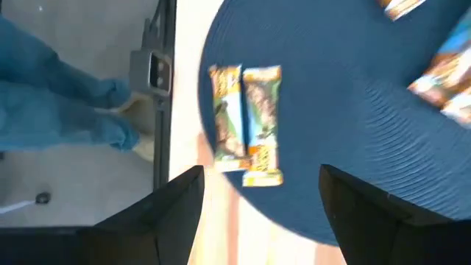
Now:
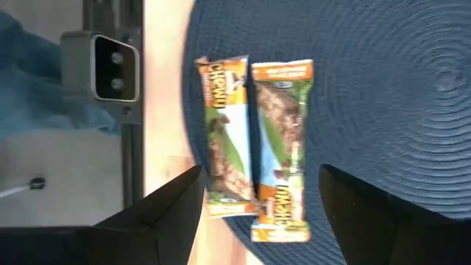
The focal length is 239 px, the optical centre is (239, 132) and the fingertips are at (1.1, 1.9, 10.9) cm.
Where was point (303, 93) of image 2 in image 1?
[274, 87]
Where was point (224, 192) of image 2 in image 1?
[225, 151]
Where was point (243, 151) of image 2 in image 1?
[237, 123]
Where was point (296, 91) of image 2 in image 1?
[270, 85]
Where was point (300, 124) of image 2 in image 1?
[273, 106]
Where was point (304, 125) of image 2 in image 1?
[276, 107]
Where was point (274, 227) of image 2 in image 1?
[258, 174]
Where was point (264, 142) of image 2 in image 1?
[250, 118]
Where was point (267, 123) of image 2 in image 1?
[252, 105]
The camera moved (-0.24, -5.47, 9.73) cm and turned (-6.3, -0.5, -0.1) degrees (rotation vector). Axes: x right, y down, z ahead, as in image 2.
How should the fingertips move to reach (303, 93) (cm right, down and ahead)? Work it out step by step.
Same point in image 1: (274, 87)
Lens distortion: small
Corrected for the turn = (274, 87) rotated by (6.3, 0.5, 0.1) degrees = (277, 59)
Disparity in y = 59 - 93 = -34 px
Pixels from centre = 59 - 132 = -73 px
Depth = (focal length * move down - pixels from centre * move ahead) / disparity = (239 * (-5.47) - (-73) * 9.73) / (-34) = (-1307.33 - (-710.29)) / (-34) = -597.04 / (-34) = 17.6 cm
Right of the camera = (x - centre x) * depth / focal length = (303 - 239) * 17.6 / 239 = 4.7 cm
Down from the camera = (y - centre y) * depth / focal length = (93 - 132) * 17.6 / 239 = -2.9 cm
Offset = (right, down, depth) - fingertips = (4.7, -2.9, 17.6) - (1.1, 1.9, 10.9) = (3.6, -4.8, 6.7) cm
Would the fingertips close on that exact spot? no
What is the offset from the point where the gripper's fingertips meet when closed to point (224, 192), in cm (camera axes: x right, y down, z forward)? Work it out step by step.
Same point in image 1: (225, 151)
Lens distortion: small
Corrected for the turn = (225, 151) rotated by (6.3, 0.5, 0.1) degrees = (227, 125)
Disparity in y = 125 - 192 = -67 px
Pixels from centre = 125 - 132 = -7 px
Depth = (focal length * move down - pixels from centre * move ahead) / disparity = (239 * (-5.47) - (-7) * 9.73) / (-67) = (-1307.33 - (-68.11)) / (-67) = -1239.22 / (-67) = 18.5 cm
Right of the camera = (x - centre x) * depth / focal length = (224 - 239) * 18.5 / 239 = -1.2 cm
Down from the camera = (y - centre y) * depth / focal length = (192 - 132) * 18.5 / 239 = 4.6 cm
Offset = (right, down, depth) - fingertips = (-1.2, 4.6, 18.5) - (1.1, 1.9, 10.9) = (-2.3, 2.7, 7.6) cm
Would the fingertips close on that exact spot? no
